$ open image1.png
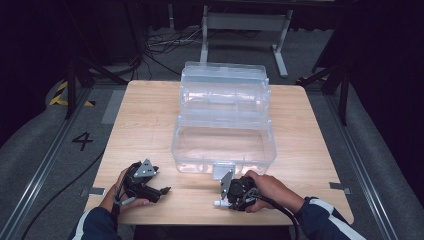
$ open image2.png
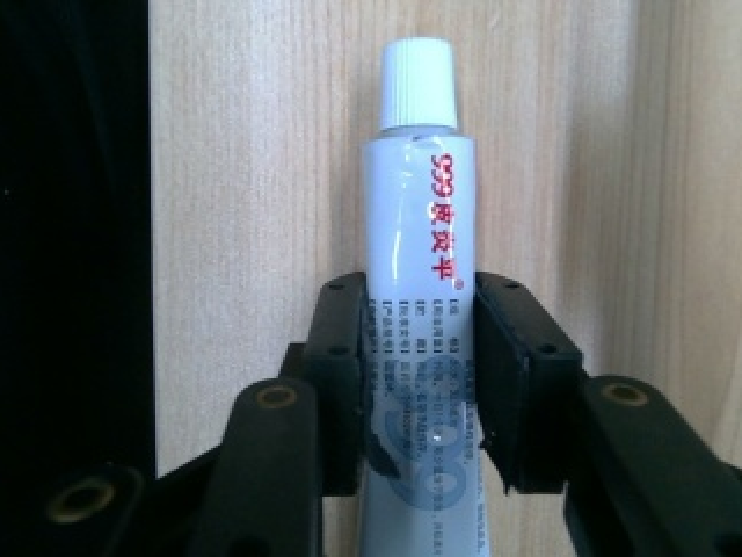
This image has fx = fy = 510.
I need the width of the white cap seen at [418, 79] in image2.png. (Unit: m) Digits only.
0.011
